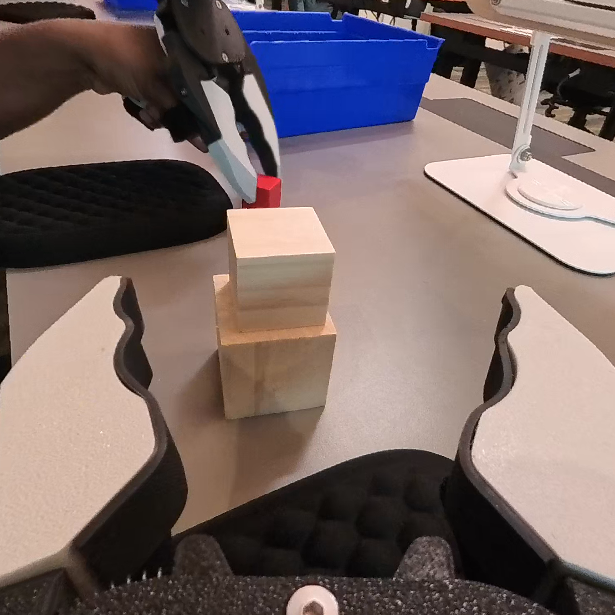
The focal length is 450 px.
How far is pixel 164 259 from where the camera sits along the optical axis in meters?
0.32

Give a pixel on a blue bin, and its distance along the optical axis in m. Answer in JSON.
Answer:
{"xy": [338, 80], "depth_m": 0.514}

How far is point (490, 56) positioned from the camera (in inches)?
80.52

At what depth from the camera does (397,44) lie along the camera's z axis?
52.5cm

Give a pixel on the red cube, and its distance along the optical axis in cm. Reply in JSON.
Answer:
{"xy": [266, 190], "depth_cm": 36.0}

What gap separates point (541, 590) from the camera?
0.06 metres

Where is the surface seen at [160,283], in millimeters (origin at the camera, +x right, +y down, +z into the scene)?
(-97, -16, 295)

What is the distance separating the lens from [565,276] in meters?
0.34

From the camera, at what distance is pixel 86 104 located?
1.844ft

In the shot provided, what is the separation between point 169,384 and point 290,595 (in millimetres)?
193

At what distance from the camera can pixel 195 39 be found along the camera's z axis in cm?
31.0

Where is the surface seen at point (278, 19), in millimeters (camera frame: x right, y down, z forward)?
(-41, -415, 642)

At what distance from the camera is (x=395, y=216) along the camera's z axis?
15.66 inches
